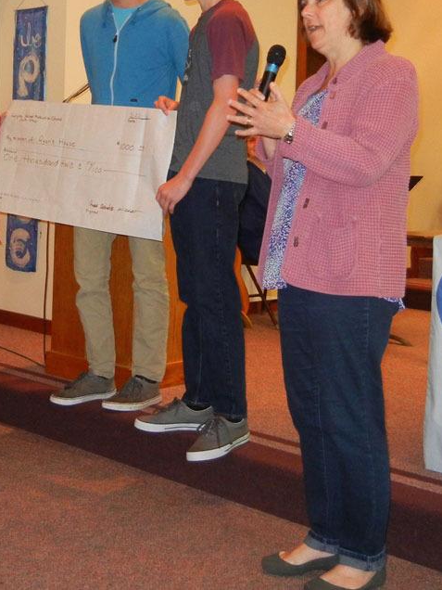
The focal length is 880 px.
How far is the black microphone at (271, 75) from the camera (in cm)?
196.3
